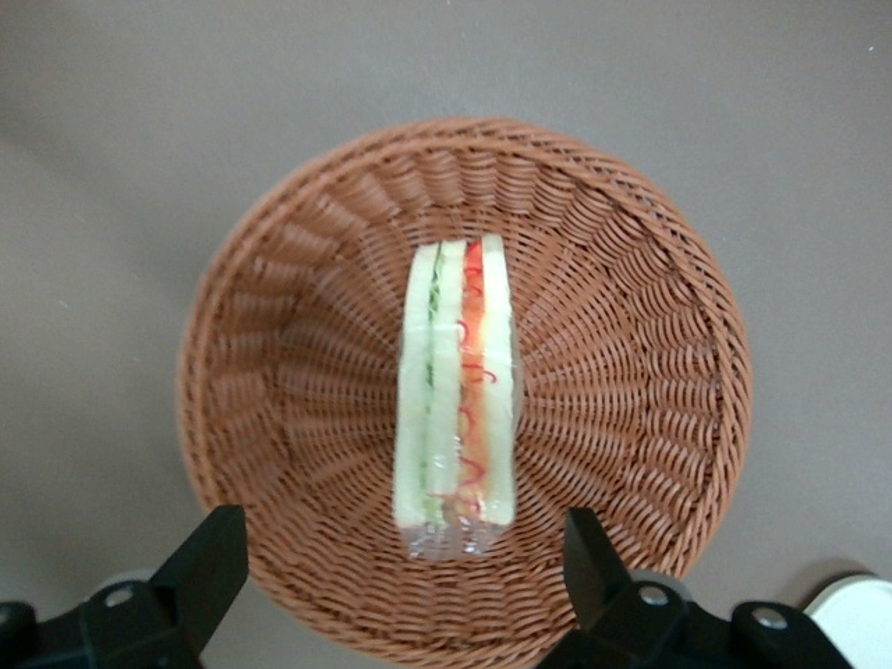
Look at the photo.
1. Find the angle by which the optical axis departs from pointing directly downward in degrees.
8 degrees
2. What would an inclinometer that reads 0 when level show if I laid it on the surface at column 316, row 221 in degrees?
62 degrees
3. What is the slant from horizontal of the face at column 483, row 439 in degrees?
34 degrees
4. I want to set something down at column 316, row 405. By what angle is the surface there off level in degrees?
4 degrees
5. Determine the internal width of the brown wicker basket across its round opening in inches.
10.6 inches
